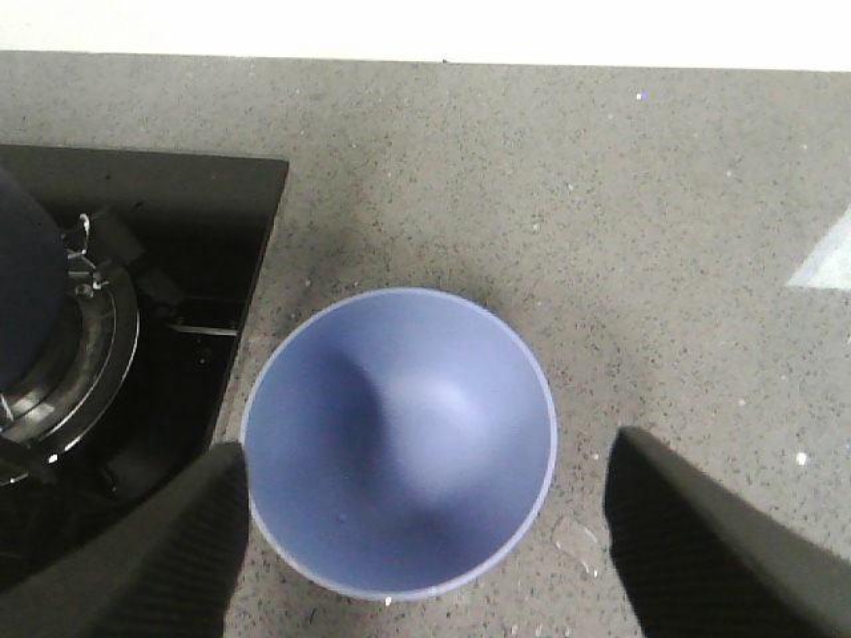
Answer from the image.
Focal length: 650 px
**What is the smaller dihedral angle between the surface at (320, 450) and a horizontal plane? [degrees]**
approximately 27°

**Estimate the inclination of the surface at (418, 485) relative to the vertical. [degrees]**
approximately 86°

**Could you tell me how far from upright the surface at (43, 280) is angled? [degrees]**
approximately 2°

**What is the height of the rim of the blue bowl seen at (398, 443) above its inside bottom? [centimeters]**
approximately 6.4 cm

